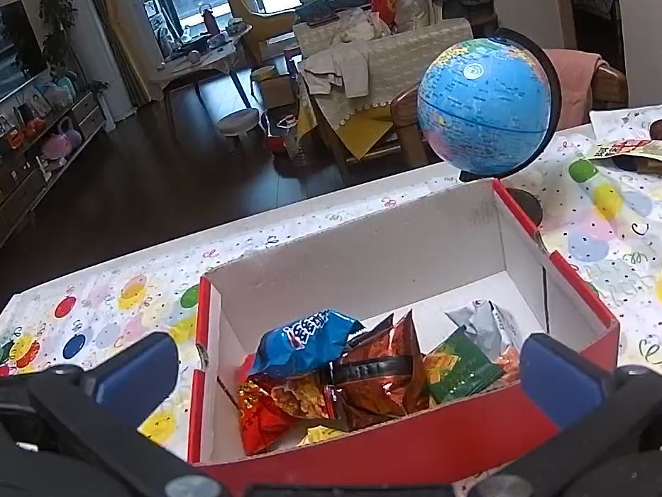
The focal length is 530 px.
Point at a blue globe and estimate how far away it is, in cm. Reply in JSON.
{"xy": [483, 118], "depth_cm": 47.6}
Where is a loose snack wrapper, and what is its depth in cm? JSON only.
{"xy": [651, 150], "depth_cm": 57.1}
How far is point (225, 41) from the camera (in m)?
3.846
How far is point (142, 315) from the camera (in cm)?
63.2
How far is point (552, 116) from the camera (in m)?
0.515
